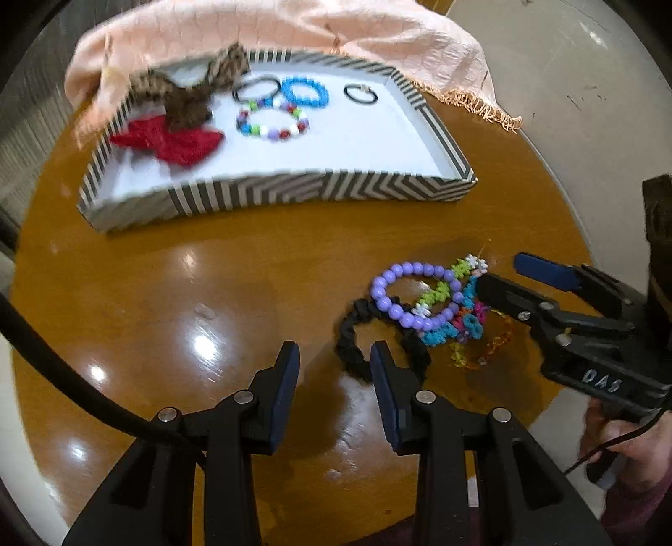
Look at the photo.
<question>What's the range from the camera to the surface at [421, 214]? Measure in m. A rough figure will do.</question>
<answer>0.22 metres</answer>
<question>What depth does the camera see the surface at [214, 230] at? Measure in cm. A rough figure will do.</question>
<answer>17 centimetres</answer>
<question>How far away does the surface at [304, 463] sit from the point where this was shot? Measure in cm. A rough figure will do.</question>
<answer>13 centimetres</answer>
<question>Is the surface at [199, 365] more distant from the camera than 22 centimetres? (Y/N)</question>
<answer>N</answer>
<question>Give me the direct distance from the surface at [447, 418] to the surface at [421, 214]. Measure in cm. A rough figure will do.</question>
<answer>19 centimetres</answer>
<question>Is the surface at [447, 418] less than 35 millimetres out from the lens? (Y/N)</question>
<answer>N</answer>
